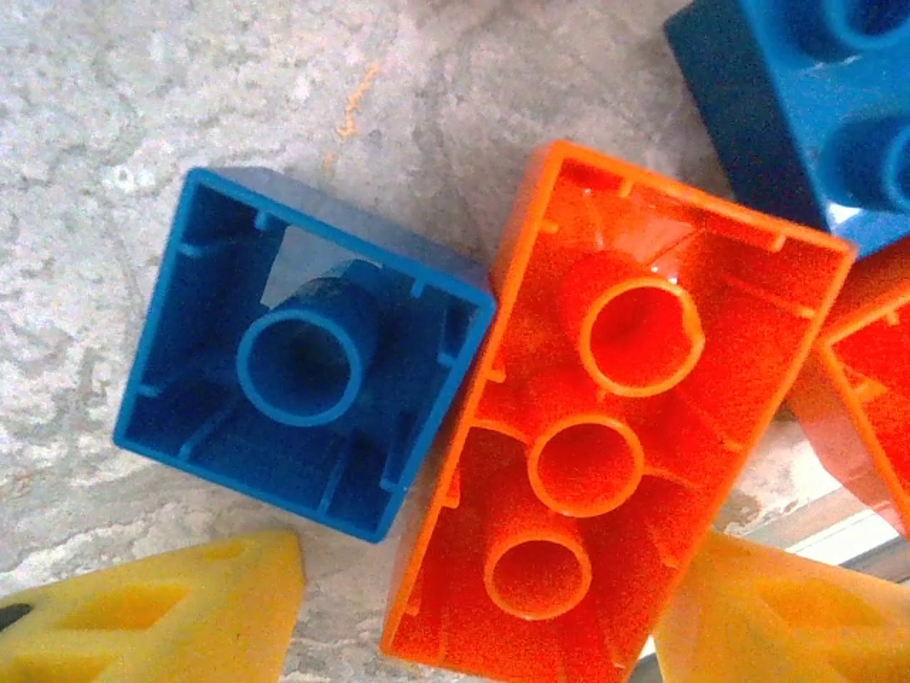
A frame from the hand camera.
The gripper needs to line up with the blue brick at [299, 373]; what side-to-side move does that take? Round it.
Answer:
Left: 2 centimeters.
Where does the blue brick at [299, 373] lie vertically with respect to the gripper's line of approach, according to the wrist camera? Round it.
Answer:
Up: 4 centimeters.
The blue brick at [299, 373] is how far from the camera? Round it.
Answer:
7 centimeters.
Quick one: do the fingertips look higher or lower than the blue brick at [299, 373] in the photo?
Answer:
Lower.
